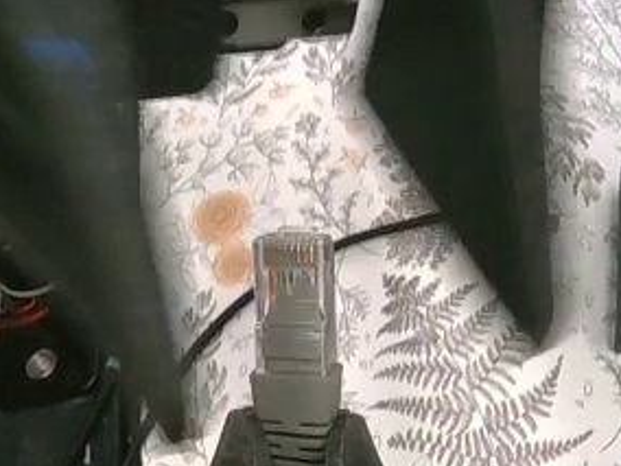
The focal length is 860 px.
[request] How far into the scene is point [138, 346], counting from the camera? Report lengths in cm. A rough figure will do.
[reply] 10
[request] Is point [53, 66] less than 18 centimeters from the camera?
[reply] Yes.
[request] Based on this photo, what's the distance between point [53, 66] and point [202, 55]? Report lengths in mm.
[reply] 64
